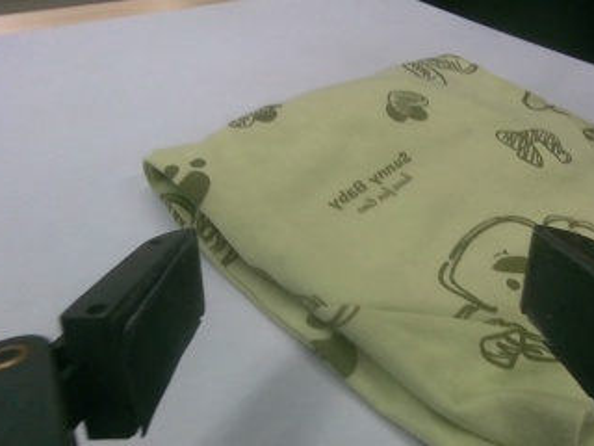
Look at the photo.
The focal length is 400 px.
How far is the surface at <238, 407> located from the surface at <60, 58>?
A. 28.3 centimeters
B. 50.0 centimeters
A
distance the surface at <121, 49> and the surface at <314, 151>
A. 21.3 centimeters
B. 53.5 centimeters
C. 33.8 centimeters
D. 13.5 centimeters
A
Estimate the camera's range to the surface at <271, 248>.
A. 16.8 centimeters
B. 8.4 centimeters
A
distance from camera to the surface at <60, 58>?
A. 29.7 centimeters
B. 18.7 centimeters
A
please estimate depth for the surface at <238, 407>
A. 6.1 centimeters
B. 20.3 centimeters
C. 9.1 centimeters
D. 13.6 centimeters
D
